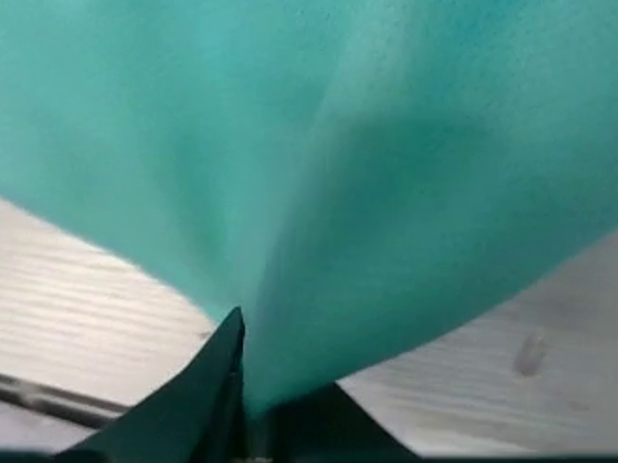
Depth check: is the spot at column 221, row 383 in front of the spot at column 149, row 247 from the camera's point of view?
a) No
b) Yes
b

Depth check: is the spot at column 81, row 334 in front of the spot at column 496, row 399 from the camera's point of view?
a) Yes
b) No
b

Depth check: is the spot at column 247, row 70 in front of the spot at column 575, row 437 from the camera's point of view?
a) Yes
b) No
a

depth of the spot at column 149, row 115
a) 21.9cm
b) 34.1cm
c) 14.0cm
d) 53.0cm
c

